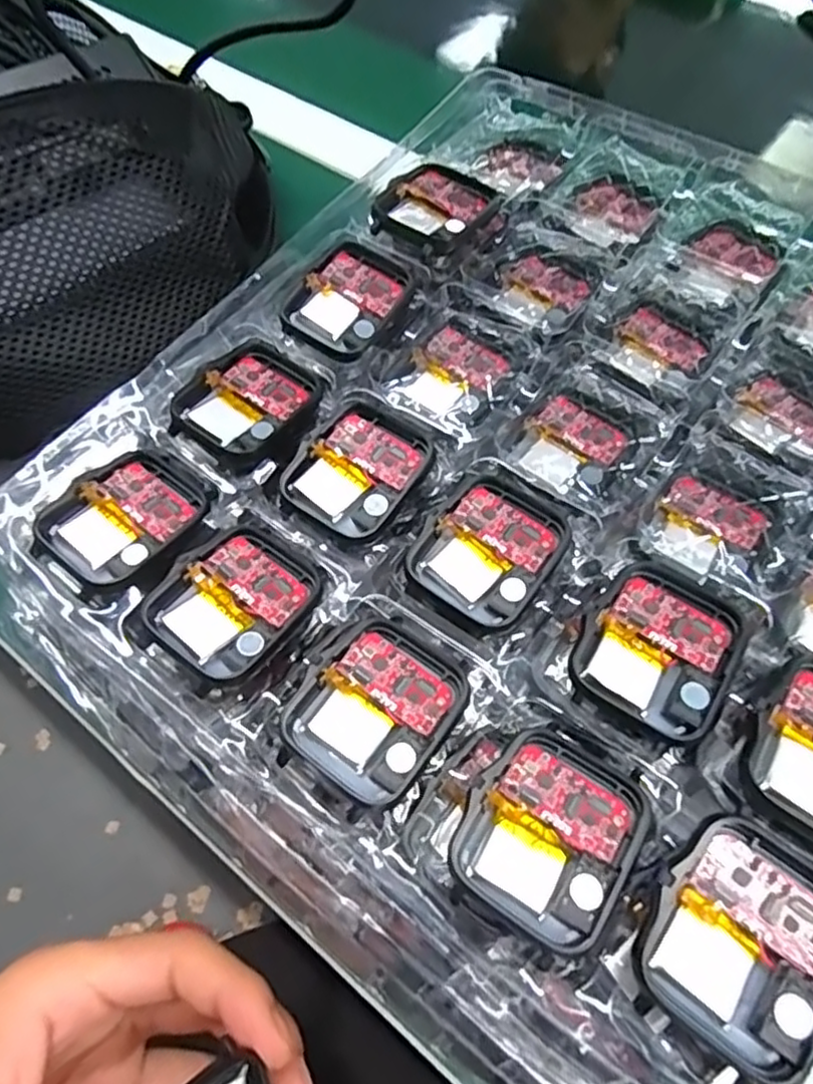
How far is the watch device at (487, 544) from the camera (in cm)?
19.5
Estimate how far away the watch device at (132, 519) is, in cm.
20.2
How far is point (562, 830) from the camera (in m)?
0.154
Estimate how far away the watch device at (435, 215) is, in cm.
25.7
